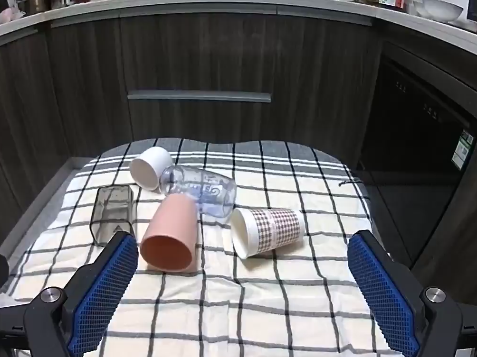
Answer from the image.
If you stood in front of the camera looking at it, would the grey square cup located at (112, 213) be on your left? no
In photo terms, if a rope tied to the white cup located at (150, 167) is pulled leftwards, does the white cup located at (150, 167) move toward the centre or away from the centre? away from the centre
